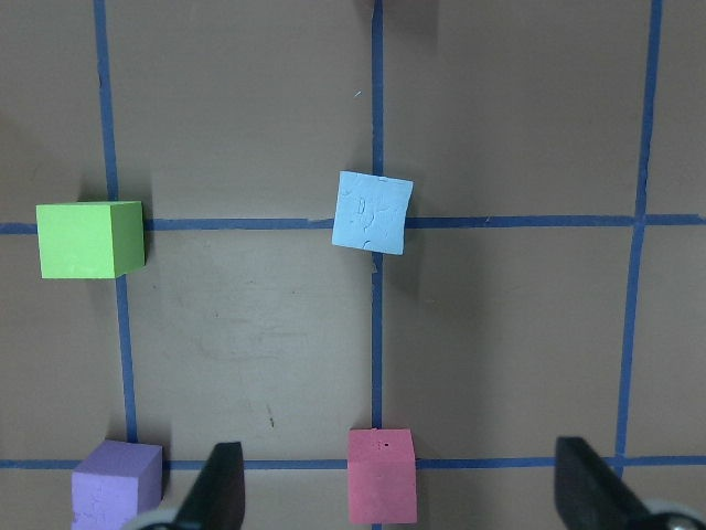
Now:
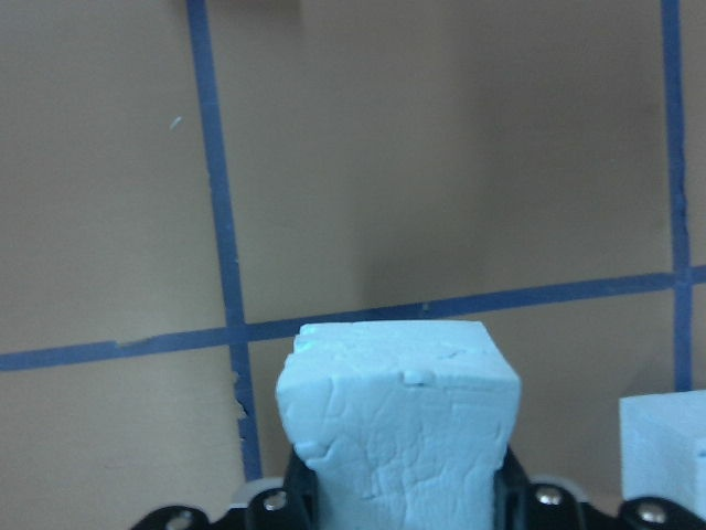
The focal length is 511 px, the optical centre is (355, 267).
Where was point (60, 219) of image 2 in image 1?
[285, 144]
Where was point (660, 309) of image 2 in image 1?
[623, 237]
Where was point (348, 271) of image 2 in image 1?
[445, 193]
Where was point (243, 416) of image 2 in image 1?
[375, 271]
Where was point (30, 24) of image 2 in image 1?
[282, 27]
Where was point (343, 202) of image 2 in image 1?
[448, 152]
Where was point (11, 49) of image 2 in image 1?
[270, 41]
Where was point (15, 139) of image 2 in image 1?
[266, 94]
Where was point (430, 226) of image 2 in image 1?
[497, 172]
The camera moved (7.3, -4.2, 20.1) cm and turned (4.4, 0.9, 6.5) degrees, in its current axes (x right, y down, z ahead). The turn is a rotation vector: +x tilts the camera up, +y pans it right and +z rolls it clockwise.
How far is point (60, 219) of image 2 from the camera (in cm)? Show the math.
In image 1: (285, 144)
Lens distortion: small
Without the rotation = (285, 144) rotated by (-4.4, -0.9, -6.5) degrees = (267, 194)
Disparity in x = 267 - 60 = 207 px
Pixels from centre = 267 - 355 = -88 px
Depth = (focal length · move right - pixels from centre · move ahead) / disparity = (511 · 7.3 - (-88) · 20.1) / 207 = (3730.3 - (-1768.8)) / 207 = 5499.1 / 207 = 26.6 cm
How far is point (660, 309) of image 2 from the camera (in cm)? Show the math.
In image 1: (623, 237)
Lens distortion: small
Without the rotation = (623, 237) rotated by (-4.4, -0.9, -6.5) degrees = (609, 247)
Disparity in y = 247 - 309 = -62 px
Pixels from centre = 247 - 267 = -20 px
Depth = (focal length · move down - pixels from centre · move ahead) / disparity = (511 · (-4.2) - (-20) · 20.1) / (-62) = (-2146.2 - (-402)) / (-62) = -1744.2 / (-62) = 28.1 cm
